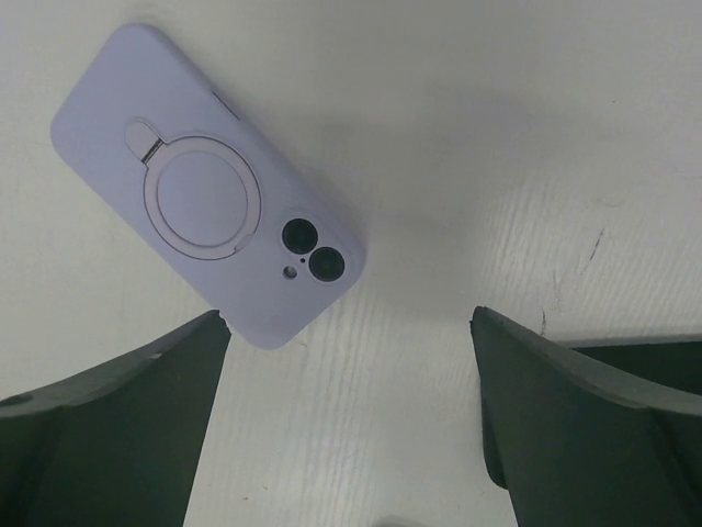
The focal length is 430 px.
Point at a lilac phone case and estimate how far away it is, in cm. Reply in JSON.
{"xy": [203, 181], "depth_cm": 19.9}
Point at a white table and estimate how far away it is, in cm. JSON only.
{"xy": [494, 165], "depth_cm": 18.4}
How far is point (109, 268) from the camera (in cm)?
22.5
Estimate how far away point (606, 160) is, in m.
0.178
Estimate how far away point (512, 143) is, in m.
0.181
